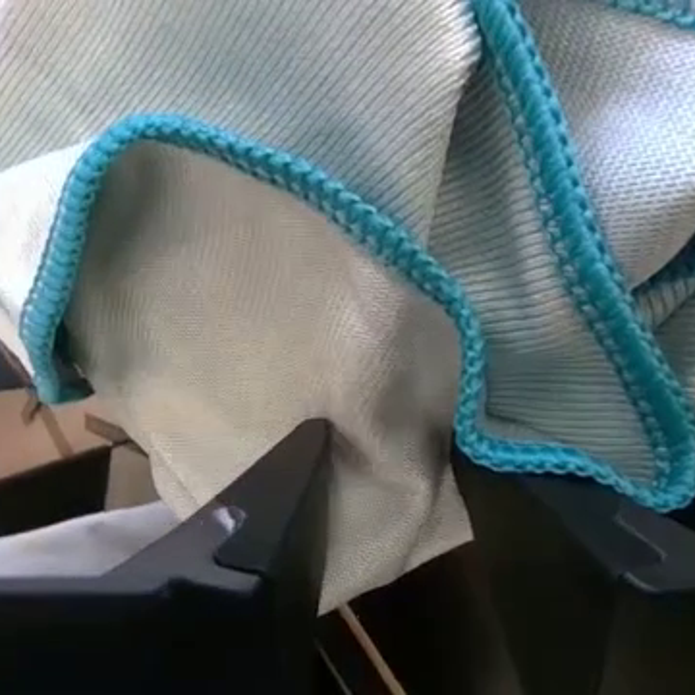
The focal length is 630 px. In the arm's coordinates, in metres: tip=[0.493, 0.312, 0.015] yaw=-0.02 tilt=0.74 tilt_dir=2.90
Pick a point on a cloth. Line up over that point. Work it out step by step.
Cloth: pixel (427, 221)
Going straight down, the gripper lands at: (414, 451)
Offset right in the image ≈ 0.010 m
Offset up in the image ≈ 0.039 m
Image right, in the arm's axes = (cos(yaw), sin(yaw)) = (cos(-0.02), sin(-0.02)) = (1.000, -0.020)
Image up, in the arm's axes = (-sin(yaw), cos(yaw)) = (0.020, 1.000)
Move = offset right × image right + offset up × image up = 0.010 × (1.000, -0.020) + 0.039 × (0.020, 1.000) = (0.011, 0.039) m
New position = tip + move = (0.493, 0.312) + (0.011, 0.039) = (0.504, 0.351) m
Distance to move = √(0.011² + 0.039²) = 0.041 m
Already lined up (within 0.02 m)? 0.041 ≥ 0.02, so no
